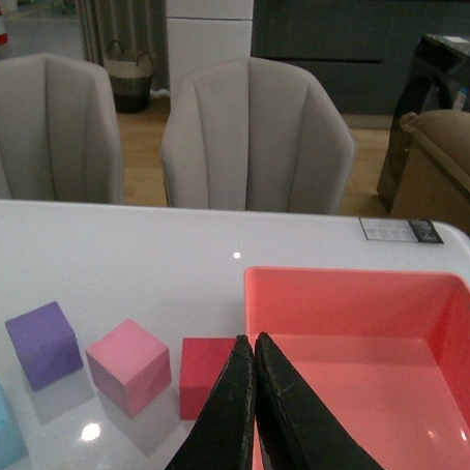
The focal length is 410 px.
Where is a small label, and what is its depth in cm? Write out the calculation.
Position in the image: (386, 230)
Endpoints: (363, 229), (436, 231)
Apparent span = sqrt((436 - 363)^2 + (231 - 229)^2) = 73 px
Physical span: about 13.2 cm
Distance from the camera = focal length * physical span / apparent span = 410 * 13.2 / 73 = 74.1 cm
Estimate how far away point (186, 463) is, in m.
0.061
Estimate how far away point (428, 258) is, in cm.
69.5
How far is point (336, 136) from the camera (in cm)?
99.1
